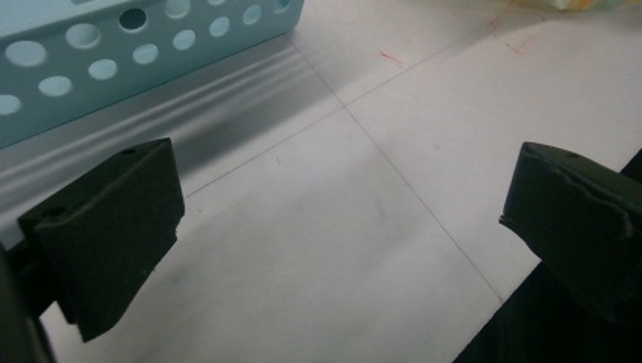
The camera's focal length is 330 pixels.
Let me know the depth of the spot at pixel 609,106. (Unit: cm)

19.5 centimeters

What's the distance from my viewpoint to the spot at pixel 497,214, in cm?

15.2 centimeters

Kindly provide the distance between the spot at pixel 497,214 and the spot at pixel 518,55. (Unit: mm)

108 millimeters

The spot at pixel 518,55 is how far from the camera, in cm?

19.6 centimeters

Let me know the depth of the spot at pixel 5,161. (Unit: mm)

116 millimeters

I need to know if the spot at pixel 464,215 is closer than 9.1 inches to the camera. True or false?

true

